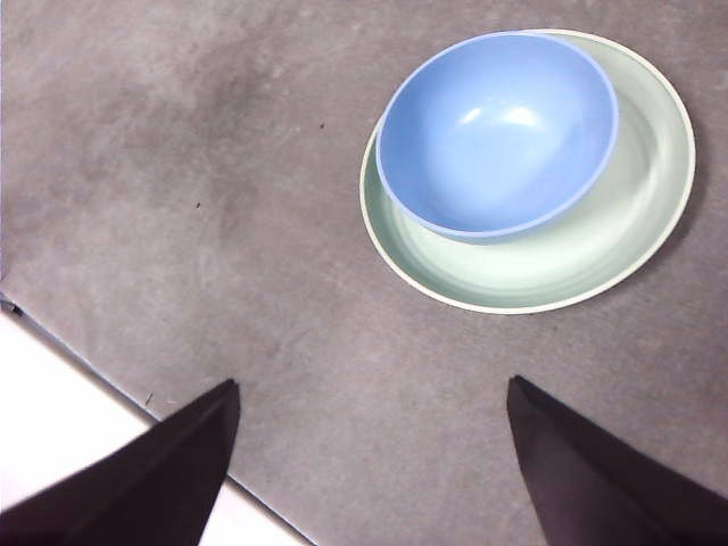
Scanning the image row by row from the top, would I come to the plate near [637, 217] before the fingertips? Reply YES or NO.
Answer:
YES.
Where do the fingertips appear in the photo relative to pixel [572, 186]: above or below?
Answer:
The fingertips appear below pixel [572, 186] in the photo.
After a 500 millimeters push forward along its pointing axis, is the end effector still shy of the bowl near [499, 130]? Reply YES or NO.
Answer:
NO.
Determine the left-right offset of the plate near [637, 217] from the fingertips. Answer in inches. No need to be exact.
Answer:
My estimate is 6 inches to the right.
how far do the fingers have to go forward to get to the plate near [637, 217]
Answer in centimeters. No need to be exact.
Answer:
I'd say 19 centimeters.
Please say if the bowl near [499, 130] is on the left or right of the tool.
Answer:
It's right for the bowl near [499, 130].
